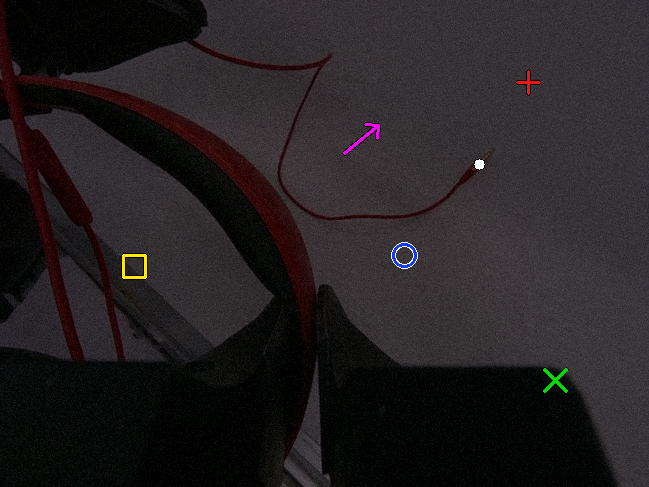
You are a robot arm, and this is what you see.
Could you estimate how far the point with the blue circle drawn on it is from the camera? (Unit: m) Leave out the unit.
0.347
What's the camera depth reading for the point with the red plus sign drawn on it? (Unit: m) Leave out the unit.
0.344
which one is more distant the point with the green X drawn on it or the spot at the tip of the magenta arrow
spot at the tip of the magenta arrow
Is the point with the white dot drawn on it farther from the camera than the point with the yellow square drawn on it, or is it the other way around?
point with the yellow square drawn on it
